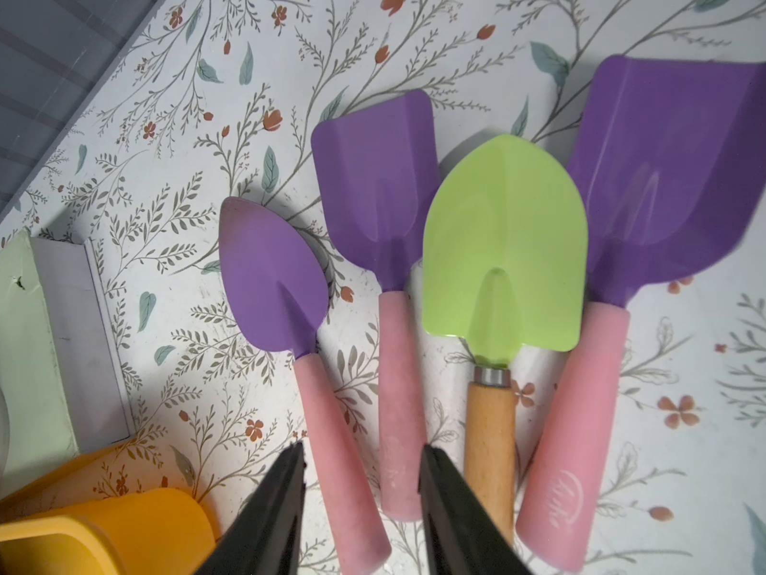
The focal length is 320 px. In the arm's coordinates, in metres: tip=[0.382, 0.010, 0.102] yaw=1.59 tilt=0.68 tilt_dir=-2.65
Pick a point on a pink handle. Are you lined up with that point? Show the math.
Pink handle: pixel (566, 474)
Spot straight below the gripper: (415, 411)
Gap right in the image ≈ 0.064 m
Gap up in the image ≈ -0.016 m
Image right, in the arm's axes = (cos(yaw), sin(yaw)) = (cos(1.59), sin(1.59)) = (-0.019, 1.000)
Image up, in the arm's axes = (-sin(yaw), cos(yaw)) = (-1.000, -0.019)
Move = gap right × image right + gap up × image up = 0.064 × (-0.019, 1.000) + (-0.016) × (-1.000, -0.019) = (0.015, 0.064) m
Goal = tip + move = (0.382, 0.010) + (0.015, 0.064) = (0.397, 0.074) m
Length of the move = √(0.015² + 0.064²) = 0.066 m
Lined up (within 0.02 m)? 0.066 ≥ 0.02, so no
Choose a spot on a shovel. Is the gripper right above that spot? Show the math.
Shovel: pixel (684, 126)
Spot straight below the gripper: (415, 411)
Gap right in the image ≈ 0.117 m
Gap up in the image ≈ 0.119 m
Image right, in the arm's axes = (cos(yaw), sin(yaw)) = (cos(1.59), sin(1.59)) = (-0.019, 1.000)
Image up, in the arm's axes = (-sin(yaw), cos(yaw)) = (-1.000, -0.019)
Move = gap right × image right + gap up × image up = 0.117 × (-0.019, 1.000) + 0.119 × (-1.000, -0.019) = (-0.121, 0.115) m
Goal = tip + move = (0.382, 0.010) + (-0.121, 0.115) = (0.261, 0.125) m
Length of the move = √((-0.121)² + 0.115²) = 0.167 m
Lined up (within 0.02 m)? 0.167 ≥ 0.02, so no
